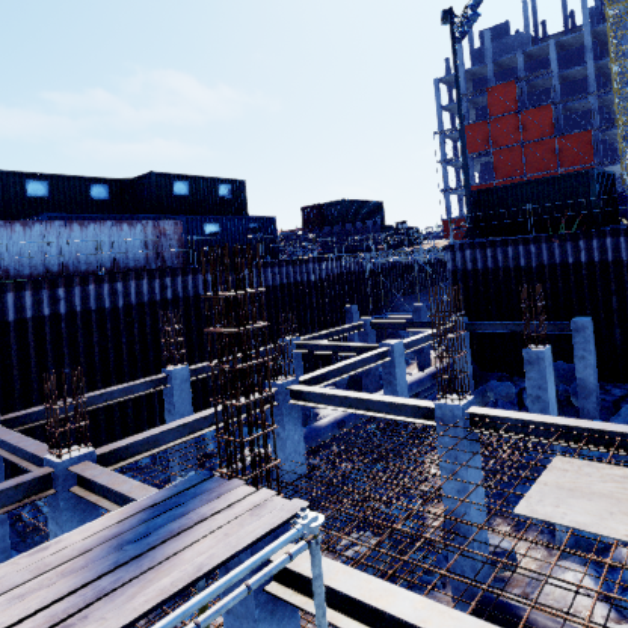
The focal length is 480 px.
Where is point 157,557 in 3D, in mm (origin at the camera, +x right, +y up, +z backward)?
(-953, -1509, -3491)

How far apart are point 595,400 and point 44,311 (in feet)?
63.7

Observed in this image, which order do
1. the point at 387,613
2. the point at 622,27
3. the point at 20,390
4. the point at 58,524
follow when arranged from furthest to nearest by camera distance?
the point at 622,27, the point at 20,390, the point at 58,524, the point at 387,613

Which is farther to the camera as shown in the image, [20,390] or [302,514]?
[20,390]

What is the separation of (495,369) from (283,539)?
20.1 m

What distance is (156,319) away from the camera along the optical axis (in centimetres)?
2093

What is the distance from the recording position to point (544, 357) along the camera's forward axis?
1276 centimetres

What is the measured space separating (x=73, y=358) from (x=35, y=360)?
47.6 inches

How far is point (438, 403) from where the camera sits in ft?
31.3

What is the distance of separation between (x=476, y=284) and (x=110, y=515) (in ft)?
65.3

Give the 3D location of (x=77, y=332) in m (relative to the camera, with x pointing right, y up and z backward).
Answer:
(-8.26, -0.46, -18.82)

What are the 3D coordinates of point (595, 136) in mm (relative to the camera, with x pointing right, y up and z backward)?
(32449, 20387, -49591)

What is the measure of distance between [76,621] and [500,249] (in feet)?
66.9

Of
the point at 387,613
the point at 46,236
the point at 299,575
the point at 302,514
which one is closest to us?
the point at 302,514

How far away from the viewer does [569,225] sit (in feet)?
63.3

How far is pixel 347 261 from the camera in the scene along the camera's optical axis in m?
34.9

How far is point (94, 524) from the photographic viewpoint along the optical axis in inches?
161

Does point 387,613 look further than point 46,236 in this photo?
No

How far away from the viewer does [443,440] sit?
31.5 feet

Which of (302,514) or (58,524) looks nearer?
(302,514)

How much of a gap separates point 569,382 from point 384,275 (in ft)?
70.7

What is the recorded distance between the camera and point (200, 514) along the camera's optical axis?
157 inches

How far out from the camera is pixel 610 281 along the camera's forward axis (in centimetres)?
1757
